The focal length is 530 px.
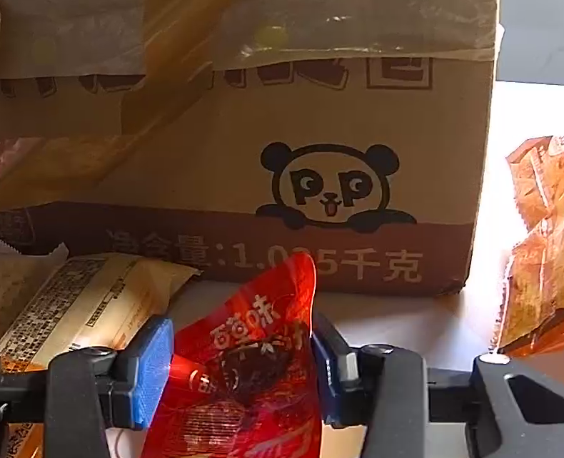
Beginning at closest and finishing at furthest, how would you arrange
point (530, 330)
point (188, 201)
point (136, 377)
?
point (136, 377), point (530, 330), point (188, 201)

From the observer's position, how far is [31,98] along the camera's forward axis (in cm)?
18.2

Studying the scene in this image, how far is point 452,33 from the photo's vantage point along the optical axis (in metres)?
0.14

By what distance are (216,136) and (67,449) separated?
5.24 inches

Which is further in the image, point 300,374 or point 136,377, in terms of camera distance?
point 300,374

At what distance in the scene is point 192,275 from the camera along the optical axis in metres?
0.22

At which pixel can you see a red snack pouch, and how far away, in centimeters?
[249, 367], 12.9 centimeters

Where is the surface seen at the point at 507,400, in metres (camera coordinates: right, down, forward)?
(0.036, 0.027, 0.076)

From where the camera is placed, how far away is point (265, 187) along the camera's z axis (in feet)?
0.62

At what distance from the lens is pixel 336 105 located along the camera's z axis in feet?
0.54

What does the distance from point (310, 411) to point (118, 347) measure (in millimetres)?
79

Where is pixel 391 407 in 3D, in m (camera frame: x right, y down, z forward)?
(0.017, 0.027, 0.077)

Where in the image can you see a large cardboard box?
[181, 25]

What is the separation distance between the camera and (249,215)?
0.20m

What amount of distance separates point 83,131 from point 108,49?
34 mm

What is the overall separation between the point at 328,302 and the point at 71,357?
132mm

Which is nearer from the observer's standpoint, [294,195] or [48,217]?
[294,195]

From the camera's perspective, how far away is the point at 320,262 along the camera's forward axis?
202 millimetres

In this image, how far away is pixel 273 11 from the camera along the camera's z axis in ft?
0.49
